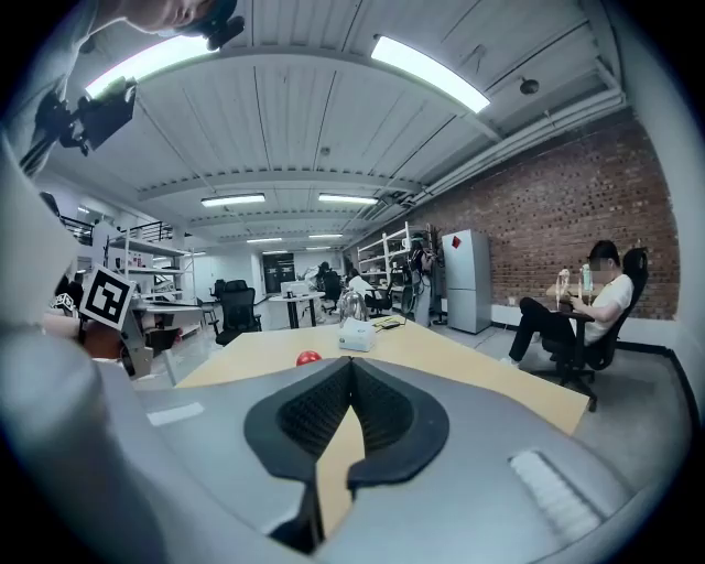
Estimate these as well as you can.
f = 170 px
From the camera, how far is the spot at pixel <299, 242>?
500 cm

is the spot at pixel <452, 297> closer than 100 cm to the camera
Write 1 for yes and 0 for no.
0

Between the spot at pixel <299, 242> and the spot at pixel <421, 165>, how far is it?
392 cm

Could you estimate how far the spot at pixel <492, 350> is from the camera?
158 cm

